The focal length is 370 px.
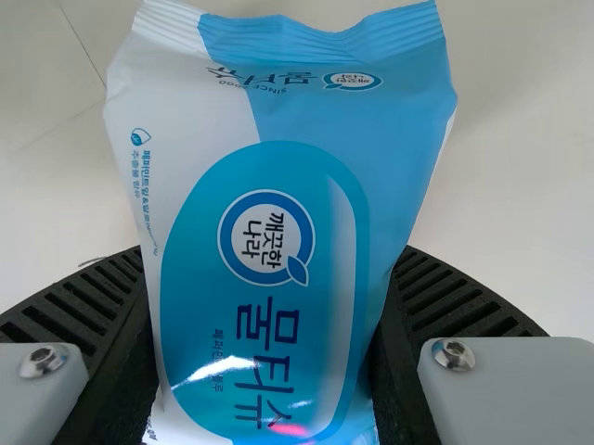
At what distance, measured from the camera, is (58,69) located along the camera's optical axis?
17.5 cm

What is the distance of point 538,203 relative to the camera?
0.552ft

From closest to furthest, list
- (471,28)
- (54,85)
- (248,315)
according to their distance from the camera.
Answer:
(248,315) → (471,28) → (54,85)

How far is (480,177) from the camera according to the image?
16.8 centimetres

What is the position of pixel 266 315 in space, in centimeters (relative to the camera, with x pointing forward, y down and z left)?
(7.7, 2.0, 0.7)

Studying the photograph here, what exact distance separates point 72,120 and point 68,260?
7.4 cm

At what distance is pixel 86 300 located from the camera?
0.084 m

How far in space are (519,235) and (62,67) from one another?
234 mm

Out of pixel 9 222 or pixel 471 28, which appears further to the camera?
pixel 9 222

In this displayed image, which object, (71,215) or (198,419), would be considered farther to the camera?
(71,215)

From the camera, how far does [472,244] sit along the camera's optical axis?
175 millimetres

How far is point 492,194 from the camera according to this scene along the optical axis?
0.555ft

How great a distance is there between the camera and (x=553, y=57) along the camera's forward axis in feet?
0.510

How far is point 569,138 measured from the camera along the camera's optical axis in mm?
161

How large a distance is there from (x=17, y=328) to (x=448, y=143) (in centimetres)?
16.7

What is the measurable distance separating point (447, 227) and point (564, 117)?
0.069m

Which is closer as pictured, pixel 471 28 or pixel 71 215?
pixel 471 28

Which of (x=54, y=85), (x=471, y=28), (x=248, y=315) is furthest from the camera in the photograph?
(x=54, y=85)

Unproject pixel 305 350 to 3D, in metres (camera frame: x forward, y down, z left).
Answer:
(0.079, 0.028, -0.002)

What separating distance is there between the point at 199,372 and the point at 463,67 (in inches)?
6.29

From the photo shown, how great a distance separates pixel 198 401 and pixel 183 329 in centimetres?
1.8

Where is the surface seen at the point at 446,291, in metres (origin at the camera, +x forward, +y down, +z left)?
(0.087, 0.017, -0.036)

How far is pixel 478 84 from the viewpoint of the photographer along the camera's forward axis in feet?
0.526
